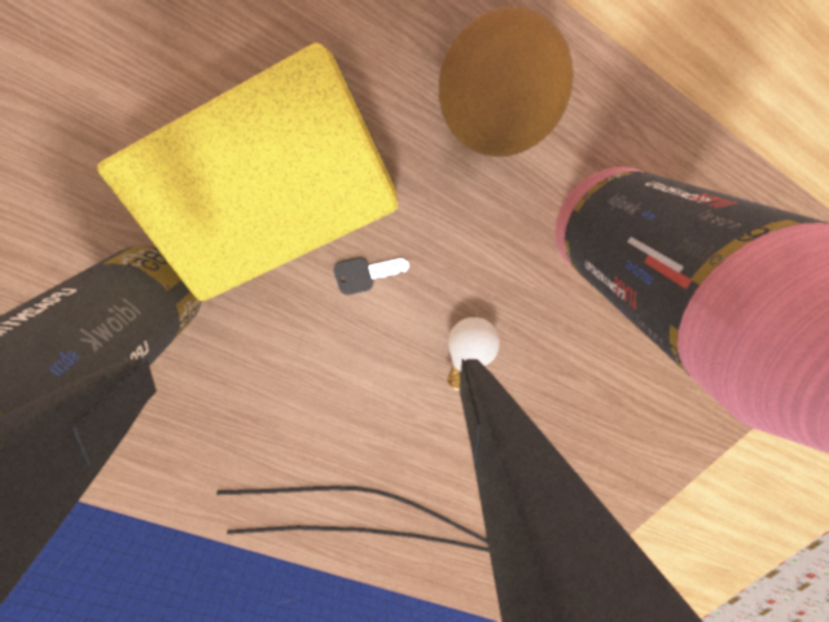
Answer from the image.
Question: You're trying to reach the can. Move left or right?
Answer: left

Question: Where does the key sit laterally compared with the fingertips in millimetres?
Answer: 10 right

Question: gripper cam: up or down to line up with the sponge?
Answer: up

Question: How far away from the viewer does the sponge sit in millimetres? Number only.
Answer: 186

Question: Relative to my fingertips, how far to the side is the sponge in millimetres?
Answer: 32 left

Question: How far left/right, up/down and in/out from the fingertips is the ball in millimetres?
Answer: 72 right, 94 up, 53 forward

